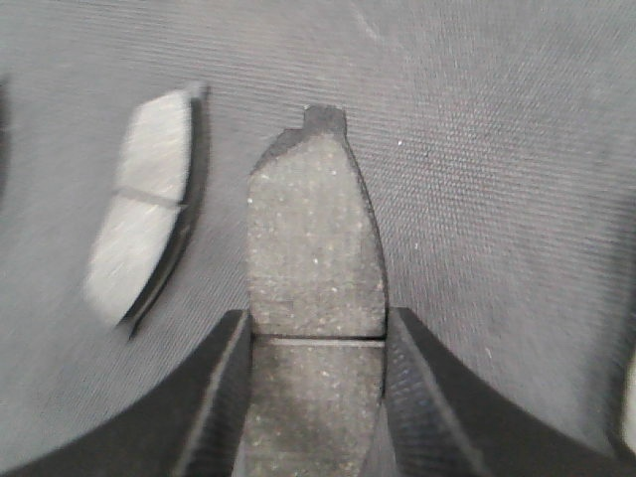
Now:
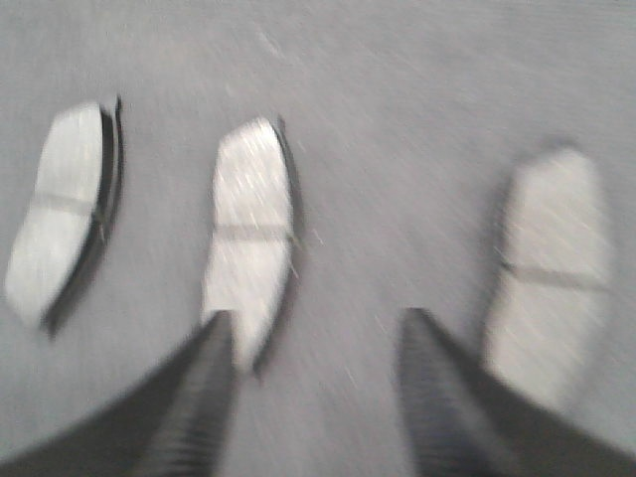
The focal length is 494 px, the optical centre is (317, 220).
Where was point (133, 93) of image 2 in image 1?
[220, 78]
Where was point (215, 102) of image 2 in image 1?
[305, 91]
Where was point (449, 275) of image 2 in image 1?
[572, 300]
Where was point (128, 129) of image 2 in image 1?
[213, 118]
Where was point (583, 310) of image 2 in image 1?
out of view
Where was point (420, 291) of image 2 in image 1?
[536, 316]
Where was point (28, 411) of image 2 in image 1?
[107, 406]
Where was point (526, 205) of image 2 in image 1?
out of view
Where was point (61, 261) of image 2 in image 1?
[143, 257]
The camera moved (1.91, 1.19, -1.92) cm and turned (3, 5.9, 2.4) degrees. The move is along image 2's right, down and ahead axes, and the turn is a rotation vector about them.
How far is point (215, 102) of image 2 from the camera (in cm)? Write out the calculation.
In image 1: (305, 91)
Lens distortion: small
Without the rotation = (305, 91) rotated by (-3, -5.9, -2.4) degrees = (249, 119)
Shift in x = 249 - 215 = 34 px
Pixels from centre = 249 - 317 = -68 px
Depth = (focal length · move right - pixels from centre · move ahead) / shift = (494 · 1.91 - (-68) · (-1.92)) / 34 = (943.54 - 130.56) / 34 = 812.98 / 34 = 23.9 cm
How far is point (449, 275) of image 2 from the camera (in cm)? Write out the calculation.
In image 1: (572, 300)
Lens distortion: small
Without the rotation = (572, 300) rotated by (-3, -5.9, -2.4) degrees = (516, 313)
Shift in x = 516 - 449 = 67 px
Pixels from centre = 516 - 317 = 199 px
Depth = (focal length · move right - pixels from centre · move ahead) / shift = (494 · 1.91 - 199 · (-1.92)) / 67 = (943.54 - (-382.08)) / 67 = 1325.62 / 67 = 19.8 cm
